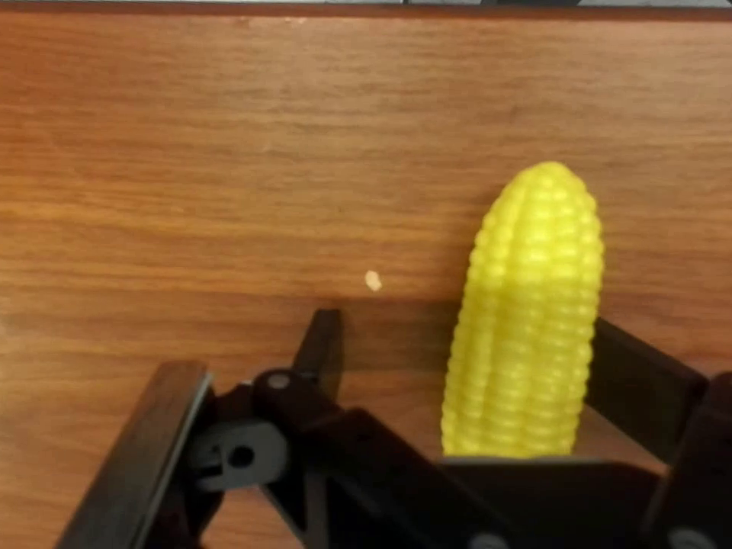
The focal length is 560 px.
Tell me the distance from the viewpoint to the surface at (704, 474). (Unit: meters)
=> ~0.083 meters
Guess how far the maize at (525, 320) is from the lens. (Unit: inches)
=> ~5.6 inches
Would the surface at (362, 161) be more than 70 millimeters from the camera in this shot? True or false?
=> True
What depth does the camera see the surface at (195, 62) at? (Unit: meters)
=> ~0.159 meters
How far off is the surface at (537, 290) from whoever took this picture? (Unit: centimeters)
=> ~14.1 centimeters
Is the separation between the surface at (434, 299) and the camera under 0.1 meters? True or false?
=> False
